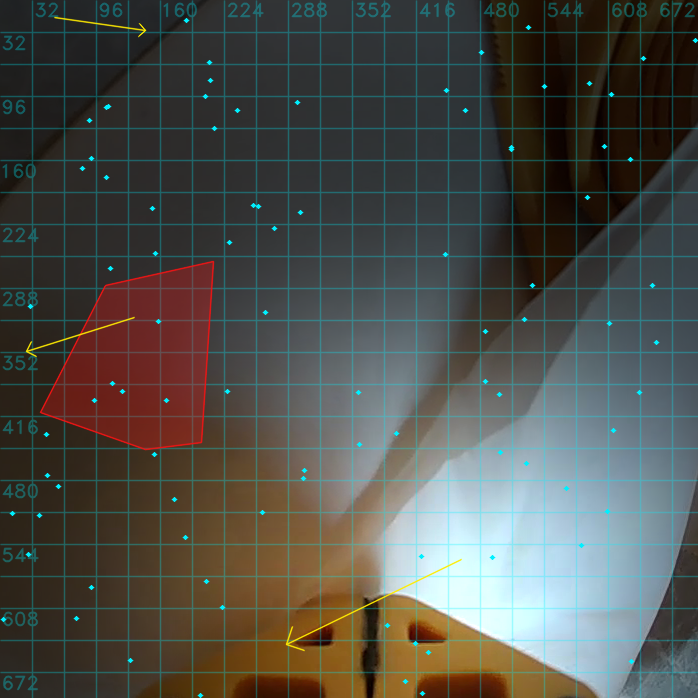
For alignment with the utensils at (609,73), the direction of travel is right.
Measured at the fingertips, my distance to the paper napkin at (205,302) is 4.8 cm.
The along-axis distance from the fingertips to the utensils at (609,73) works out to 3.1 cm.
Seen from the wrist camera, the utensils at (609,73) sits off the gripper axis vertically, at 6.8 cm up.
